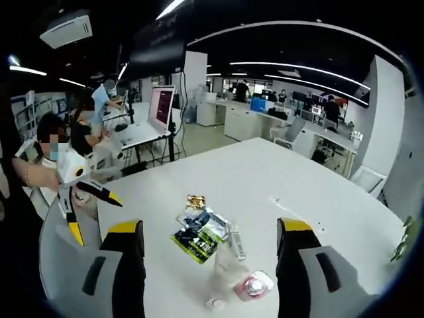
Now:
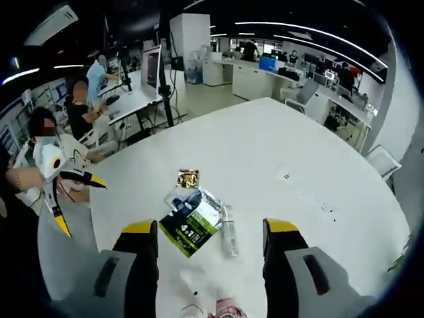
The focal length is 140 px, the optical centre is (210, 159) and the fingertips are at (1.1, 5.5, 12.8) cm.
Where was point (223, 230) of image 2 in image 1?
[230, 240]
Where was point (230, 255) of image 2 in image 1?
[238, 258]
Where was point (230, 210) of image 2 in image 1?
[234, 224]
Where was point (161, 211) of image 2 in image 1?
[174, 227]
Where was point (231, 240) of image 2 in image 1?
[238, 246]
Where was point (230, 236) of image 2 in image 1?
[236, 243]
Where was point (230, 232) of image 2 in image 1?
[236, 240]
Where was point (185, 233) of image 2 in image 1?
[197, 244]
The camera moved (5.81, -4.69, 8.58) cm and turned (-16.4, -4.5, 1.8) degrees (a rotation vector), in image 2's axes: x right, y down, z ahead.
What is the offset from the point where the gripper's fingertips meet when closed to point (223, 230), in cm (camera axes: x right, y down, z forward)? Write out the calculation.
Same point in image 1: (230, 240)
Lens distortion: too large to triangulate
Depth by eye ≈ 28.4 cm
Right of the camera ≈ 3.0 cm
Down from the camera ≈ 16.0 cm
From the fingertips = (right, down, depth) - fingertips = (3.0, 16.0, 28.4) - (1.1, 5.5, 12.8) = (1.9, 10.5, 15.6) cm
Between the fingers? no
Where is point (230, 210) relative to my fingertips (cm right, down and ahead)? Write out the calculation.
Same point in image 1: (234, 224)
Lens distortion: too large to triangulate
Depth by eye ≈ 31.3 cm
Right of the camera ≈ 4.9 cm
Down from the camera ≈ 12.0 cm
From the fingertips = (right, down, depth) - fingertips = (4.9, 12.0, 31.3) - (1.1, 5.5, 12.8) = (3.8, 6.5, 18.5) cm
Between the fingers? no
